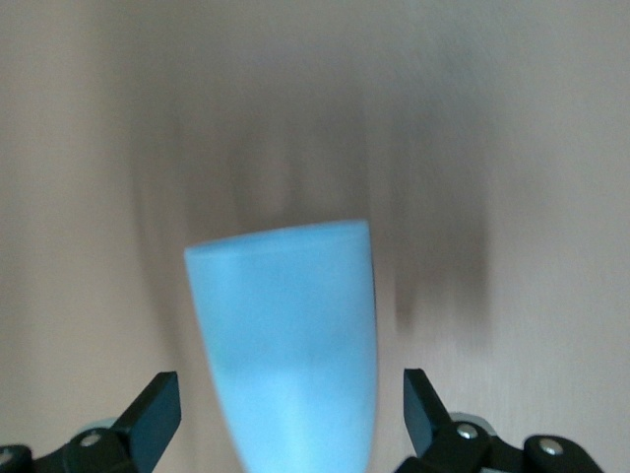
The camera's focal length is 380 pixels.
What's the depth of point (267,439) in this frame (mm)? I'd say 158 millimeters.
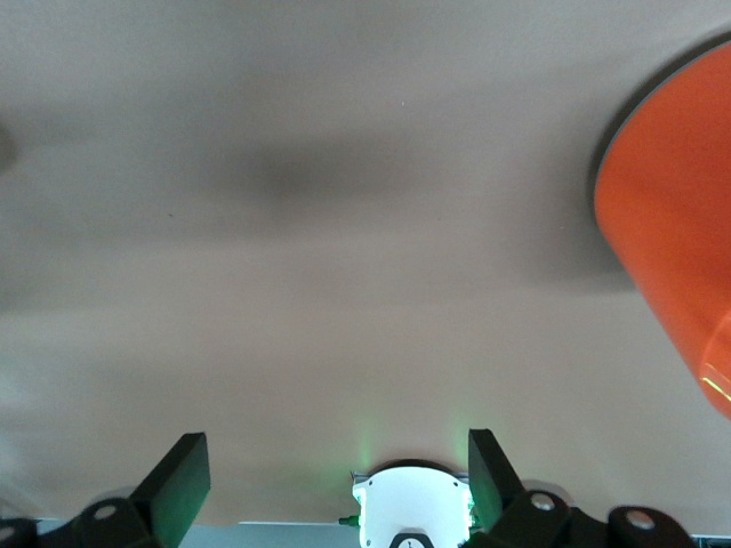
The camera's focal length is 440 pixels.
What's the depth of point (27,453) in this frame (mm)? I'd say 723 millimeters.
